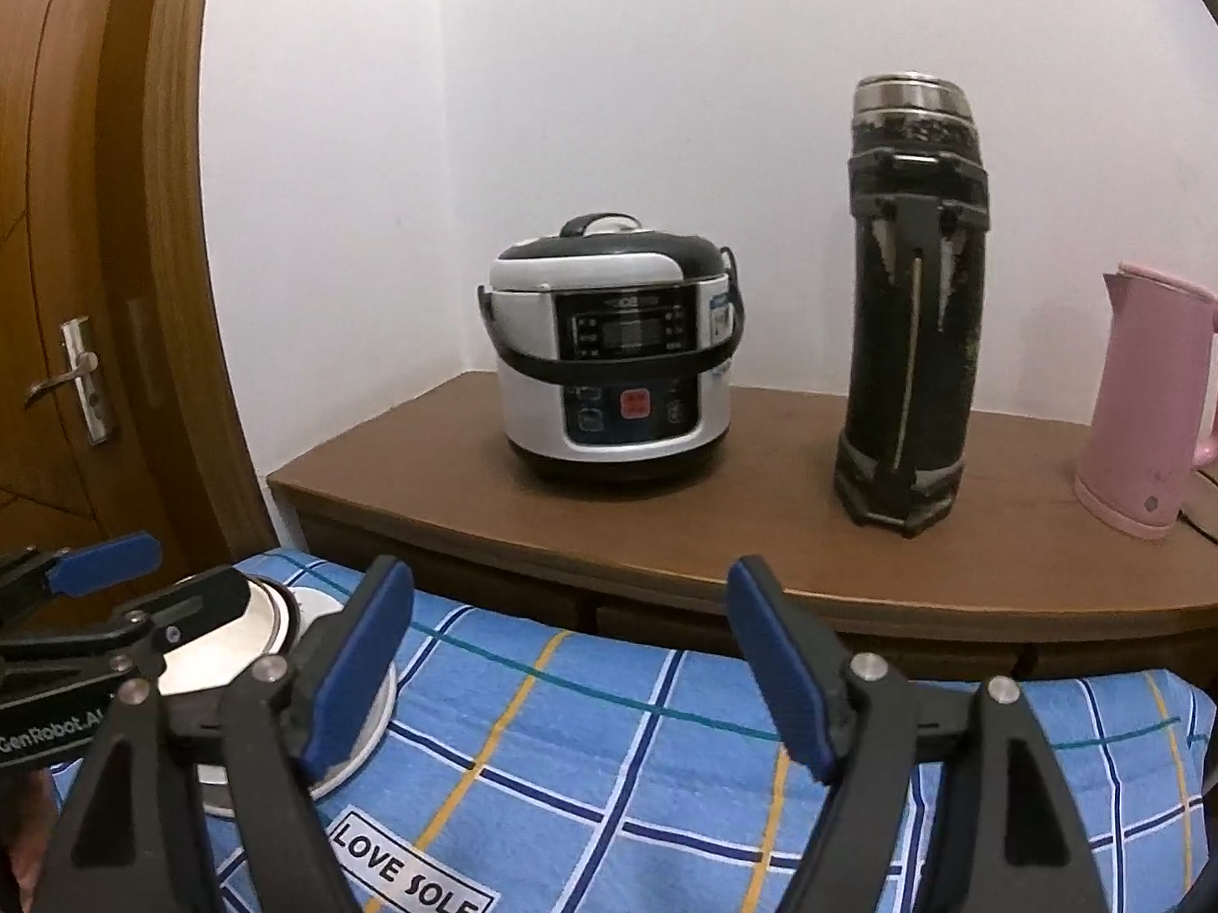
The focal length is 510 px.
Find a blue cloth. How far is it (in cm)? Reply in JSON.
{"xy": [616, 789], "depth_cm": 21.8}
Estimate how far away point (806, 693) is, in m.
0.07
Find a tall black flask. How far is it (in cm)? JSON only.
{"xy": [918, 177], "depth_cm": 23.7}
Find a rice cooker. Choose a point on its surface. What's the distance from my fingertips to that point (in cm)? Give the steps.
Where the fingertips would meet: pixel (571, 569), depth ≈ 12.9 cm
Rice cooker: pixel (616, 324), depth ≈ 36.1 cm
Forward = object depth - fingertip depth = 36.1 - 12.9 = 23.2 cm
Right of the fingertips ≈ 3.4 cm
Down from the fingertips ≈ -11.1 cm
Straight-line distance = √(forward² + right² + down²) = √(23.2² + 3.4² + (-11.1)²) = 25.9 cm
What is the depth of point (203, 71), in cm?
31.9
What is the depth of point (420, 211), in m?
0.67
